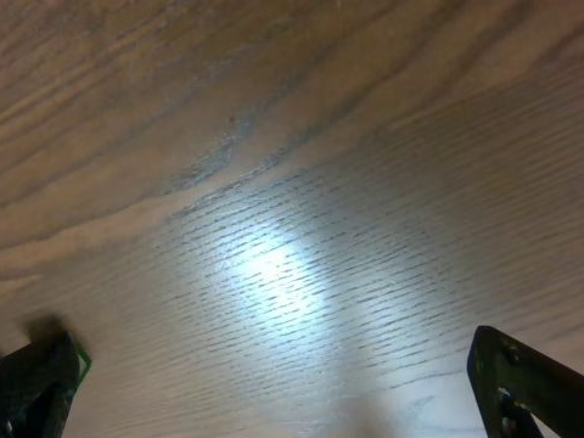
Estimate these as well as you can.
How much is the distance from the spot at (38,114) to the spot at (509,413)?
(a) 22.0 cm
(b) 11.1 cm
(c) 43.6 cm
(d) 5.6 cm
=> (a)
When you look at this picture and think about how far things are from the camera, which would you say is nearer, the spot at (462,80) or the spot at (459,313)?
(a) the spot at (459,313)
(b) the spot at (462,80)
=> (b)
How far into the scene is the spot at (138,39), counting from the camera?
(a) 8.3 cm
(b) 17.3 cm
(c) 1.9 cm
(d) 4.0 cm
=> (b)
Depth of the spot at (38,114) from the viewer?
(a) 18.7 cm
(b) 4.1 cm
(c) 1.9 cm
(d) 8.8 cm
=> (a)
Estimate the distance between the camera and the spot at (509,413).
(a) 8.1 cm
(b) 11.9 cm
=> (a)
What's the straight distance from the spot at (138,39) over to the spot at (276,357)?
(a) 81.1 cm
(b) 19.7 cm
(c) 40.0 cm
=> (b)
